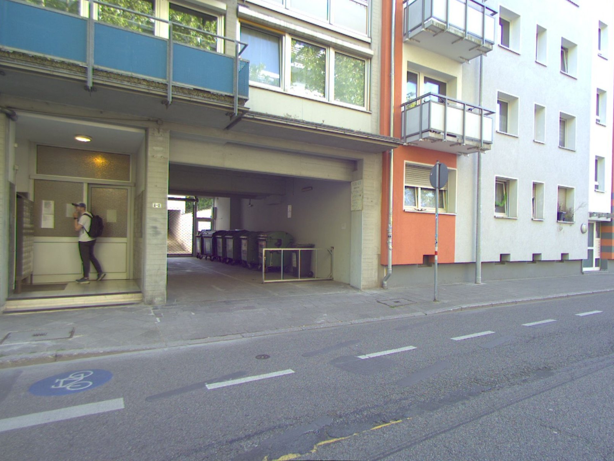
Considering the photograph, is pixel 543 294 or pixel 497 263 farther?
pixel 497 263

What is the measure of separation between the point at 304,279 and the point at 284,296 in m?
2.53

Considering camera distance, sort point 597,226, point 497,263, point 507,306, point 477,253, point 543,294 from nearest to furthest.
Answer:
point 507,306 < point 543,294 < point 477,253 < point 497,263 < point 597,226

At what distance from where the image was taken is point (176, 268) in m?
13.3

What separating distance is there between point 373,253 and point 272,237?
170 inches

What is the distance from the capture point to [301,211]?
13.4 metres

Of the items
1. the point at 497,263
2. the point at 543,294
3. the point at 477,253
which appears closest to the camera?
the point at 543,294

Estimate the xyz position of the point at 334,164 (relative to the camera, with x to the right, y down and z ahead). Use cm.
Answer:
(75, -172, 1029)

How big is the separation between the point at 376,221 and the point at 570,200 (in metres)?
9.79

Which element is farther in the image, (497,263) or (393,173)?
(497,263)

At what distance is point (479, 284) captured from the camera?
1100cm

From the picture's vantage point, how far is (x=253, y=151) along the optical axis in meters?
9.16

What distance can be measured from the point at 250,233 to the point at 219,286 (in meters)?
5.33

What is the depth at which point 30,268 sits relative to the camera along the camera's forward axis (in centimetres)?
870

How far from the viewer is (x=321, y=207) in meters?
12.2

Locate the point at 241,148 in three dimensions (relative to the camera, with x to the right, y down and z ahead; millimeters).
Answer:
(-1522, -1866, 8982)

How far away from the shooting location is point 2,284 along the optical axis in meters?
6.71

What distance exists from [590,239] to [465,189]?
29.9ft

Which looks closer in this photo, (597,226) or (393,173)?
(393,173)

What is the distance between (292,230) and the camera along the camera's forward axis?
13.9 metres

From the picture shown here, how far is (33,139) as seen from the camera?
8.75m

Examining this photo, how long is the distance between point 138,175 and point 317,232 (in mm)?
5746

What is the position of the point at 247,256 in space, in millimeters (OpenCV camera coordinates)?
(-2282, 940, 14589)
